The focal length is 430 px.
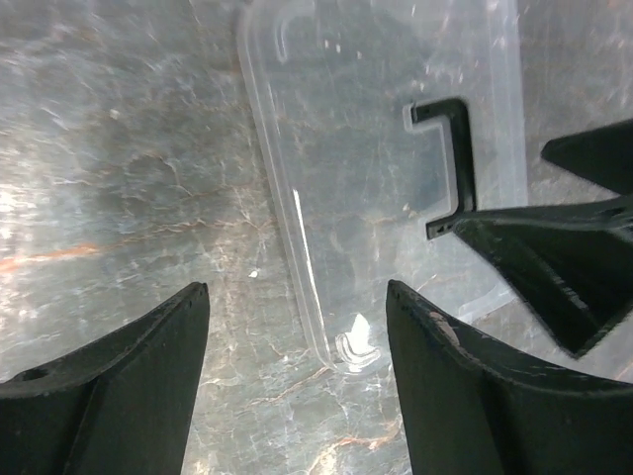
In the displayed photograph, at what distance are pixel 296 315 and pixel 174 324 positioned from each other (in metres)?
0.15

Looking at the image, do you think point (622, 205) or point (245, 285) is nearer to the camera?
point (622, 205)

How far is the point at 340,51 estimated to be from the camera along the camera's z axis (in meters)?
0.24

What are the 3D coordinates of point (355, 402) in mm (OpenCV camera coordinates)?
(26, 111, 289)

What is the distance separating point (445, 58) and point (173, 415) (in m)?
0.25

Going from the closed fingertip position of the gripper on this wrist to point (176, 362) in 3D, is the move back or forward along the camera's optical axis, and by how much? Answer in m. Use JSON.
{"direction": "back", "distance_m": 0.041}

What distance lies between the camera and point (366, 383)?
29.0 cm

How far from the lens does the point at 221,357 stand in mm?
239

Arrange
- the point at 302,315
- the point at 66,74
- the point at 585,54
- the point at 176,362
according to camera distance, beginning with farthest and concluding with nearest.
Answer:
1. the point at 585,54
2. the point at 302,315
3. the point at 66,74
4. the point at 176,362

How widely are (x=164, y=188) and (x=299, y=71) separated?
9.4 cm

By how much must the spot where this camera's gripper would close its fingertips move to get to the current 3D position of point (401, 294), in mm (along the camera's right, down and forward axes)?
(33, -2, -20)

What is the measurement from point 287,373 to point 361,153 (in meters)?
0.14

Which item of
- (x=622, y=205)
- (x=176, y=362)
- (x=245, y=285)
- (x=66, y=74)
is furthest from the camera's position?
(x=245, y=285)

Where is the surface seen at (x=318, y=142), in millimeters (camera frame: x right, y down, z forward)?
(1, -53, 240)

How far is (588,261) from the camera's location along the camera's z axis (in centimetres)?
16.3

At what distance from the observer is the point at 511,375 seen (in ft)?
0.24

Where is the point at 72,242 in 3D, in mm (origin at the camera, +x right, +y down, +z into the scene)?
(-114, 3, 194)

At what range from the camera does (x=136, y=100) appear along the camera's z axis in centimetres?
19.5

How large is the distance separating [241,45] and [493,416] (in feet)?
0.66

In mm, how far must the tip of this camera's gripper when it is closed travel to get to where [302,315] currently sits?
112

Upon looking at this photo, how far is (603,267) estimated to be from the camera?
15.9cm

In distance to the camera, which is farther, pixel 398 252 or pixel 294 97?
pixel 398 252

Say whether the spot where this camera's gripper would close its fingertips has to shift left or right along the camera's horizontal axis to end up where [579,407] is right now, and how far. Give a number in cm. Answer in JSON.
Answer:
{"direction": "right", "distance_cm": 3.6}

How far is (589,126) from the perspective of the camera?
0.34m

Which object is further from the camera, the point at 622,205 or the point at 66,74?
the point at 66,74

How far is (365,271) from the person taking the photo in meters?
0.27
